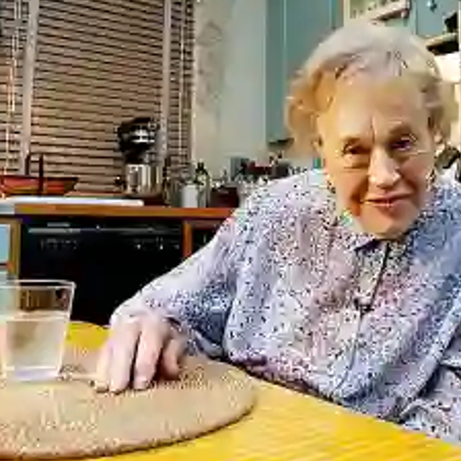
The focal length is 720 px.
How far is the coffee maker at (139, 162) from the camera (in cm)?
338.3
